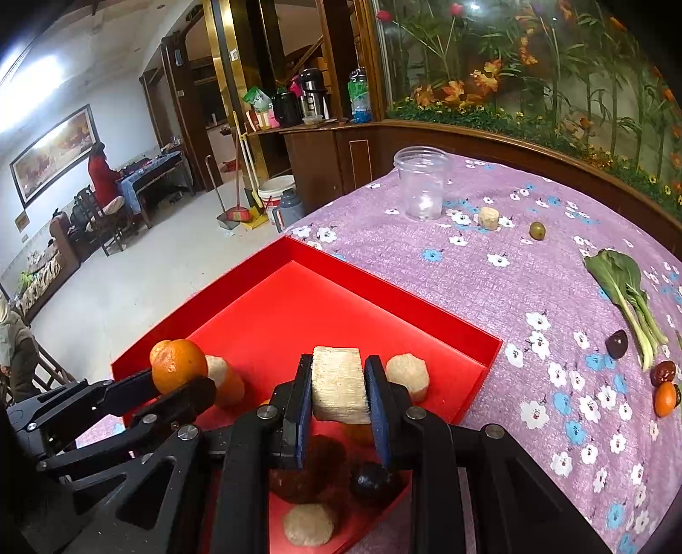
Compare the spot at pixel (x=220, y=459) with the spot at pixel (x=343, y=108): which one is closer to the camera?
spot at pixel (x=220, y=459)
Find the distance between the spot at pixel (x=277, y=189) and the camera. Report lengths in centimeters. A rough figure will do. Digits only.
165
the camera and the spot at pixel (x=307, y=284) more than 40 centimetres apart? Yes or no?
No.
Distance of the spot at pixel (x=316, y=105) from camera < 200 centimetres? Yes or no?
Yes.
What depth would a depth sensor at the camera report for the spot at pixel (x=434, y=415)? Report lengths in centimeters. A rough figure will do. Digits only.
8
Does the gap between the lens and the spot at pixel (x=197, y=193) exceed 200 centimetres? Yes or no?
Yes.
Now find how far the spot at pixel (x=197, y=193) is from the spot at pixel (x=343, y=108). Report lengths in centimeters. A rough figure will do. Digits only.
286
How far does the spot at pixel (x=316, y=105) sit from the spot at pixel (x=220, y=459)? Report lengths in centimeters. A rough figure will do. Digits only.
182
